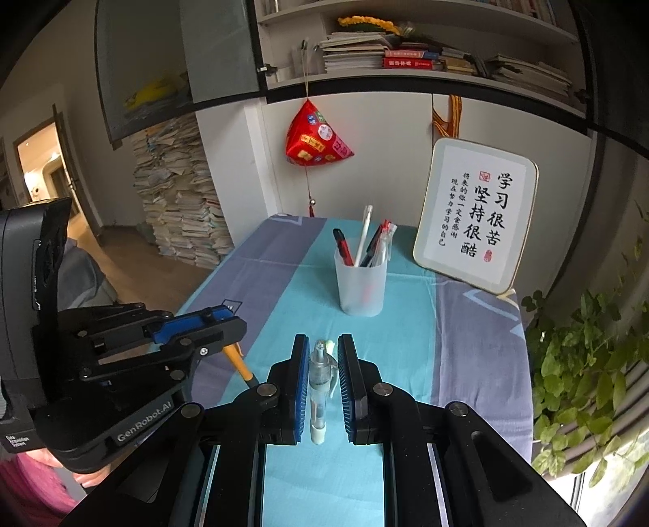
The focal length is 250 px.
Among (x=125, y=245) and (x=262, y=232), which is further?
(x=125, y=245)

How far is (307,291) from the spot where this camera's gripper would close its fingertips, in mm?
287

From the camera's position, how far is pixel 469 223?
355 millimetres

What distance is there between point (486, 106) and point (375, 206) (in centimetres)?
46.3

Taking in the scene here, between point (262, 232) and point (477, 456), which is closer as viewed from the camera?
point (477, 456)

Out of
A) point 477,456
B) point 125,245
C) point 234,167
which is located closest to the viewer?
point 477,456

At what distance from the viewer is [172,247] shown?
145.6cm

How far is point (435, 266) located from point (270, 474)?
1.311ft

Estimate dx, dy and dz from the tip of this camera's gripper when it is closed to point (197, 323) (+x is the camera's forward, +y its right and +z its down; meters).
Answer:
(0.017, -0.082, -0.006)

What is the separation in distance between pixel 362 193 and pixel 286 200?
0.928ft

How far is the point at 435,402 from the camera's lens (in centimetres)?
24.4

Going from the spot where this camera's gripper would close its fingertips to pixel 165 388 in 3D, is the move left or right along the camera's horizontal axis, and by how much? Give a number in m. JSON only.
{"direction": "left", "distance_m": 0.069}

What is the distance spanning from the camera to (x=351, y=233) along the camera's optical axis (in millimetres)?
535

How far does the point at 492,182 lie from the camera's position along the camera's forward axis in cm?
31.5

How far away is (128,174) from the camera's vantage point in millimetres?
1701

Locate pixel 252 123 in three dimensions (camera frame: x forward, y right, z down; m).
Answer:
(0.656, -0.220, -0.483)

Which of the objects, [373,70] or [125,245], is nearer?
[373,70]

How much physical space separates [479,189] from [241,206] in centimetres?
78.9

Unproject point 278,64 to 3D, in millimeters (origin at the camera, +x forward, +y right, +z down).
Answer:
(592, -147, -702)

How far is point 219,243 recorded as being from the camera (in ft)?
3.916

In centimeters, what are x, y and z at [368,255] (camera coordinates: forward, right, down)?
(33.8, 6.3, -2.9)

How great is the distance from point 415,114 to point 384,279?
49.9cm

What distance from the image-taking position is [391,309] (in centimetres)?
36.3

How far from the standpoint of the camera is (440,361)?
0.284 metres

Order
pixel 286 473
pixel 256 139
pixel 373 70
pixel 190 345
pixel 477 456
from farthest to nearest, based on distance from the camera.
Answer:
1. pixel 256 139
2. pixel 373 70
3. pixel 286 473
4. pixel 190 345
5. pixel 477 456

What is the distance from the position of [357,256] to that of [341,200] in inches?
19.02

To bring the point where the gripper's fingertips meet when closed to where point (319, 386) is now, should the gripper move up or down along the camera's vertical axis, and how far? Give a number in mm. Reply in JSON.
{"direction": "down", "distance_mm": 21}
